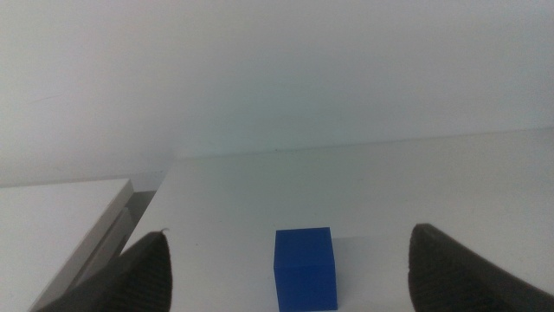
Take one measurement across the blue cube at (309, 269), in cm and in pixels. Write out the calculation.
Actual size ≈ 4.9 cm
Opposite edges: (273, 272), (335, 268)
Size in pixels = √((335 − 273)² + (272 − 268)²) = 62 px
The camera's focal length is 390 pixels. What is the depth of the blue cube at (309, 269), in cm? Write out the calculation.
Depth = focal length × actual size / size in pixels = 390 × 4.9 / 62 = 30.8 cm
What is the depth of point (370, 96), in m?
0.591
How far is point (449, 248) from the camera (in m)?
0.099
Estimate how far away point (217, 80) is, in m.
0.584
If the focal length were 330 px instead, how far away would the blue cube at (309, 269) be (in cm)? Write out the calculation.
Depth = focal length × actual size / size in pixels = 330 × 4.9 / 62 = 26.1 cm
